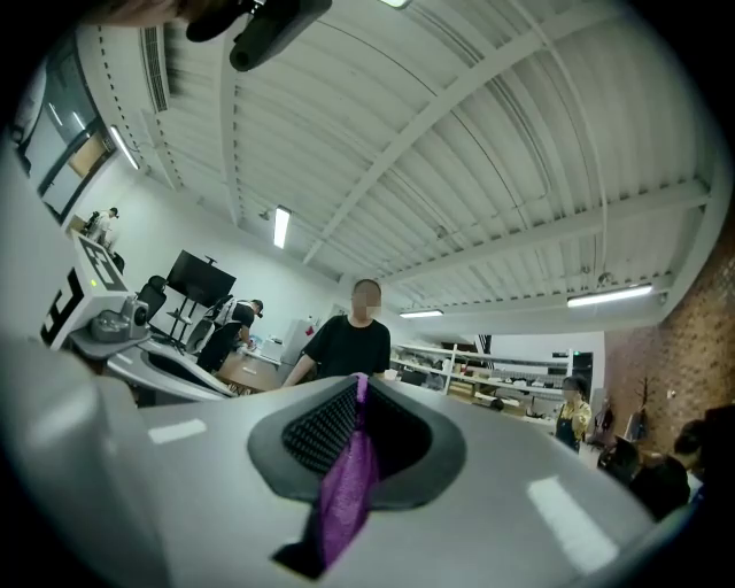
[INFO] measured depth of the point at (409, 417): 67 millimeters
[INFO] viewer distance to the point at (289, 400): 68 millimeters
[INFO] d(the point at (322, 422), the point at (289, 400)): 18 millimeters
